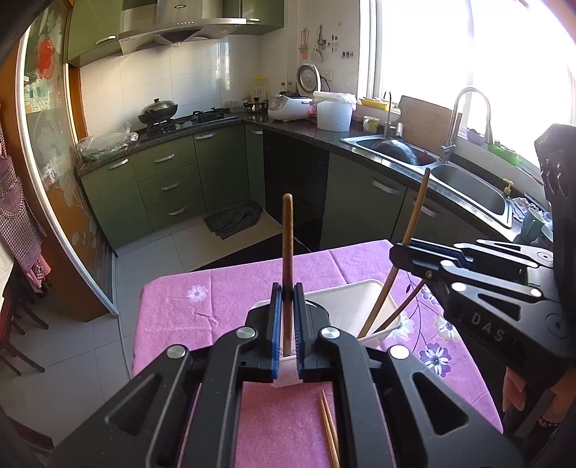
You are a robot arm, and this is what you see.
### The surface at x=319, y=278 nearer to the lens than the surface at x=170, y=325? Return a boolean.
false

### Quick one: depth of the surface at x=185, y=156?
138.5 cm

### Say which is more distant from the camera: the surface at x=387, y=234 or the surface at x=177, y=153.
the surface at x=177, y=153

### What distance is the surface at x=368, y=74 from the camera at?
115.3 cm

